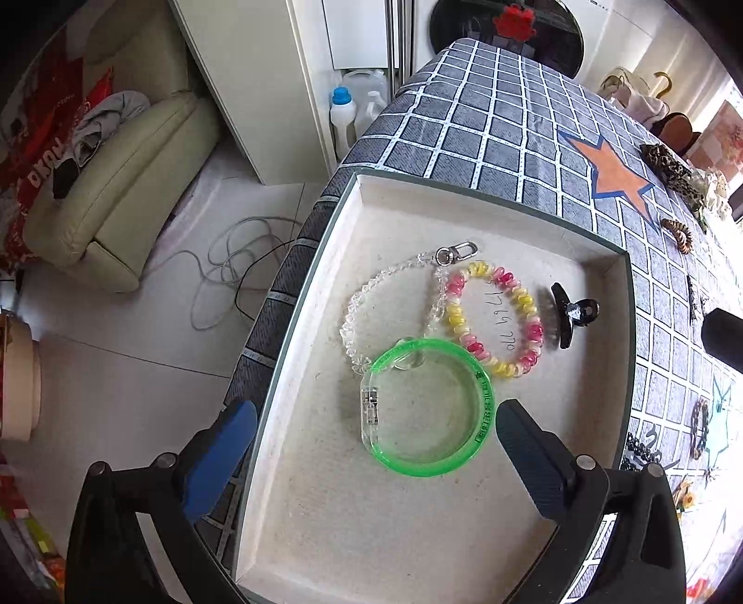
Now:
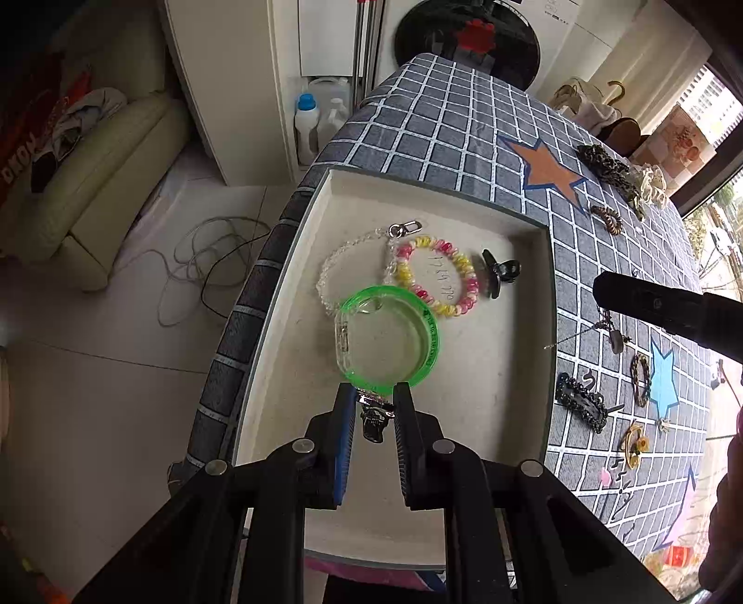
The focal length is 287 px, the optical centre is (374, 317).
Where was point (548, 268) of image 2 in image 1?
[627, 306]
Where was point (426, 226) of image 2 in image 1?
[482, 249]
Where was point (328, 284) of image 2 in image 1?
[356, 329]
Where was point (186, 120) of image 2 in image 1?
[216, 119]
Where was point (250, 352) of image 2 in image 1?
[260, 410]
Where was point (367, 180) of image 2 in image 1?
[406, 188]
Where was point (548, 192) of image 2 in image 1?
[618, 201]
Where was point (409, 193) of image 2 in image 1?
[460, 204]
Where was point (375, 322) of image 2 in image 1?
[414, 382]
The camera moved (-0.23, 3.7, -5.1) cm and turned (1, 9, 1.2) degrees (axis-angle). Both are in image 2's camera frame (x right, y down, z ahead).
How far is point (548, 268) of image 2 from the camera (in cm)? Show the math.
In image 1: (627, 306)
Lens distortion: too large to triangulate
Estimated depth ≈ 21.8 cm
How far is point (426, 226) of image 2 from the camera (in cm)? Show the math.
In image 1: (482, 249)
Lens distortion: too large to triangulate
Estimated depth ≈ 24.8 cm
